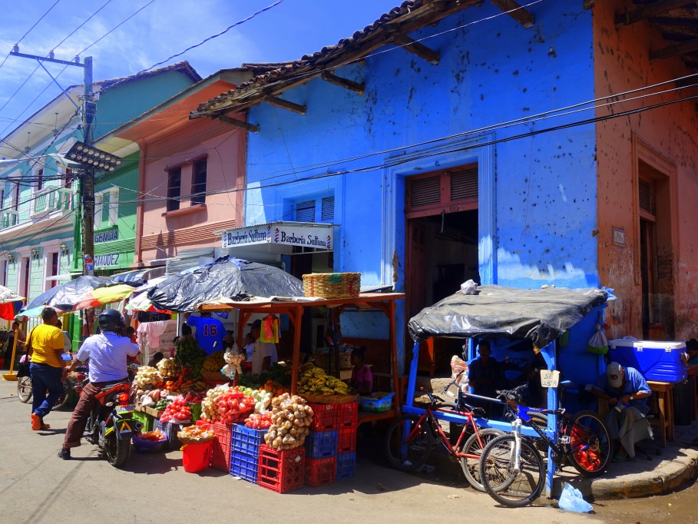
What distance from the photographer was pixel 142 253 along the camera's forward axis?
55.8 feet

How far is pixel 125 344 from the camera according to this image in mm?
7308

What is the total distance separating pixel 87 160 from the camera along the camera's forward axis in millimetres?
15010

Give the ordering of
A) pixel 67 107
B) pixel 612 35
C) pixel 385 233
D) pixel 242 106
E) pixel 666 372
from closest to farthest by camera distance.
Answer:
1. pixel 666 372
2. pixel 612 35
3. pixel 385 233
4. pixel 242 106
5. pixel 67 107

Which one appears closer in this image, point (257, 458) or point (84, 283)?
point (257, 458)

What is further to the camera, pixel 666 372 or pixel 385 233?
pixel 385 233

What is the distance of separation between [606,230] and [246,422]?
5755mm

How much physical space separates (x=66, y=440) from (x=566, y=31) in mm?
9153

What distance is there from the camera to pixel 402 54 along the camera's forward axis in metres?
10.4

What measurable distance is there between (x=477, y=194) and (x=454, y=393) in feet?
11.3

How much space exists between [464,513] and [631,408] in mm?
2842

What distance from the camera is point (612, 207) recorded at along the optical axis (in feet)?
27.0

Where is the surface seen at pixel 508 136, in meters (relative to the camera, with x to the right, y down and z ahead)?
(2.57, -2.02, 8.69)

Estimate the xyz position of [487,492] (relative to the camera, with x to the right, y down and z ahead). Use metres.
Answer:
(1.48, 2.46, 5.79)

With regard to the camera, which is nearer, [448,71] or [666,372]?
[666,372]

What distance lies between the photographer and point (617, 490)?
5.84 meters

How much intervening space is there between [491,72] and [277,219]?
5775mm

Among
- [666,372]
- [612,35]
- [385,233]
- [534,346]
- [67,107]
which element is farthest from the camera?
[67,107]

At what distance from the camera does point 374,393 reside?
25.5ft

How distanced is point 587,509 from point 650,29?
877 cm

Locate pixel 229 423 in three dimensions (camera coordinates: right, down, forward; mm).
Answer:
(-1514, 2042, 6799)

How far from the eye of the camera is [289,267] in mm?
12659

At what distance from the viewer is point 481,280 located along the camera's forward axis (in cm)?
883
